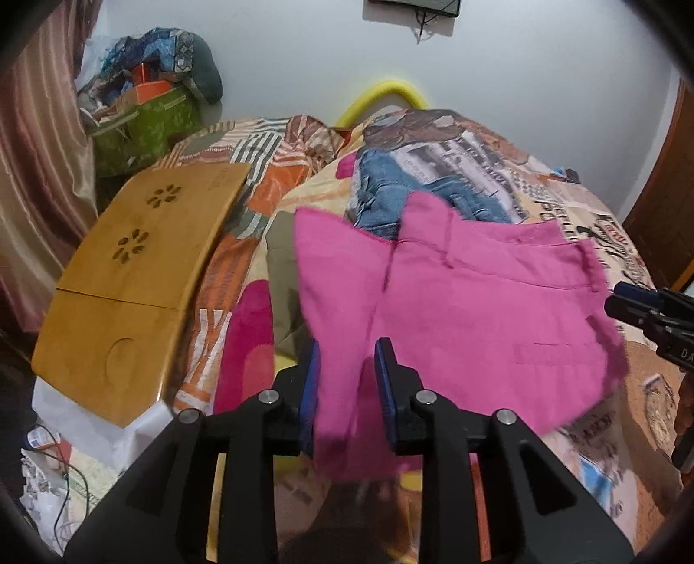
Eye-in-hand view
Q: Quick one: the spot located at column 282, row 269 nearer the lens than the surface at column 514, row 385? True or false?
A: false
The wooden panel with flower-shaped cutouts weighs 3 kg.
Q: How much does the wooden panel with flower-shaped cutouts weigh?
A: 3 kg
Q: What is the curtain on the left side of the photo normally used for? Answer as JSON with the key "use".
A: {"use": "covering a window or doorway for privacy or to block light"}
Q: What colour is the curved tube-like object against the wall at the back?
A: The curved object against the wall is yellow.
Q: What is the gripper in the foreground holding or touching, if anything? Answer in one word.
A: Trousers
